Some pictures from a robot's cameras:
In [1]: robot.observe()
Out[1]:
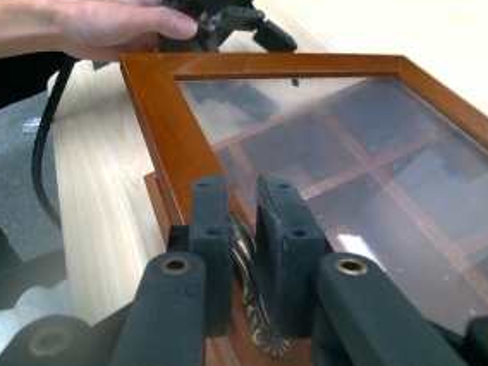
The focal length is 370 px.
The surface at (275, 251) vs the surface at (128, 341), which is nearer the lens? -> The nearer to the camera, of the surface at (275, 251) and the surface at (128, 341), is the surface at (128, 341).
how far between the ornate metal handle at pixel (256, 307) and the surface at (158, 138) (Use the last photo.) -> The Euclidean distance from the ornate metal handle at pixel (256, 307) to the surface at (158, 138) measures 4.4 in.
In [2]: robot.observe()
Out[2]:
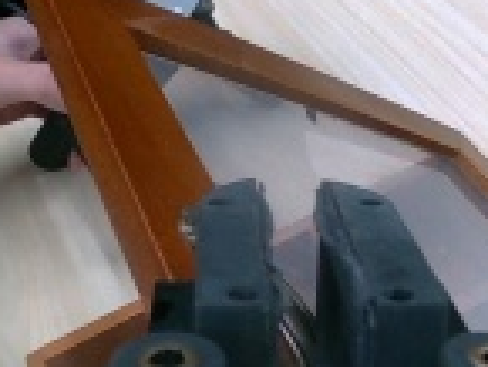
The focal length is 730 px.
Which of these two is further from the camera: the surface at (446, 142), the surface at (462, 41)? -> Between the surface at (462, 41) and the surface at (446, 142), the one that lies farther from the camera is the surface at (462, 41).
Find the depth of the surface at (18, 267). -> The range from the camera to the surface at (18, 267) is 15.5 in.
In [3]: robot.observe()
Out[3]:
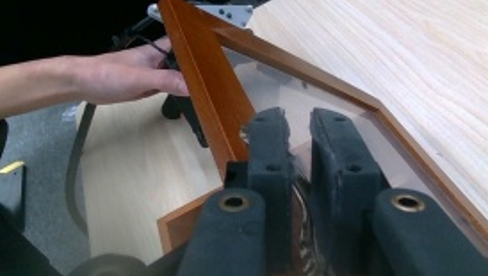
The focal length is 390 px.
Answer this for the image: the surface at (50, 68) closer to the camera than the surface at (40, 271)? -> Yep
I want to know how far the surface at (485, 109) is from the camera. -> In this image, the depth of the surface at (485, 109) is roughly 13.1 in.
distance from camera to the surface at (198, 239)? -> The surface at (198, 239) is at a depth of 2.5 in.
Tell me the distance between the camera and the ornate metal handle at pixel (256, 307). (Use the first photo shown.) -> The range from the camera to the ornate metal handle at pixel (256, 307) is 3.8 in.
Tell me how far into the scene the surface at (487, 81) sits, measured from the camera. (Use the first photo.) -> From where the picture was taken, the surface at (487, 81) is about 12.8 in away.
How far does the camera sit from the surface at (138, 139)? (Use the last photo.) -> The z-distance from the camera to the surface at (138, 139) is 18.0 in.
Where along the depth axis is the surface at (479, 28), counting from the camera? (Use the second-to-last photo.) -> From the lens, the surface at (479, 28) is about 17.2 in away.
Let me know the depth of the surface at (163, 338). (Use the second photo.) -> The distance from the camera to the surface at (163, 338) comes out to 3.0 in.
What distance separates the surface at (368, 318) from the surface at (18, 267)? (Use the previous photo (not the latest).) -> The actual distance between the surface at (368, 318) and the surface at (18, 267) is close to 13.5 in.
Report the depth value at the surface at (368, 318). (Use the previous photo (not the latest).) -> The surface at (368, 318) has a depth from the camera of 3.1 in.
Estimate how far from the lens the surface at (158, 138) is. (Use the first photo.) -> The surface at (158, 138) appears at a camera distance of 7.2 in.
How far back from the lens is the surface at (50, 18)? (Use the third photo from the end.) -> The distance from the camera to the surface at (50, 18) comes out to 11.8 in.
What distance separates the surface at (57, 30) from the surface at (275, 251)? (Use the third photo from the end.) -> Measured point to point, the surface at (57, 30) and the surface at (275, 251) are 12.5 in apart.
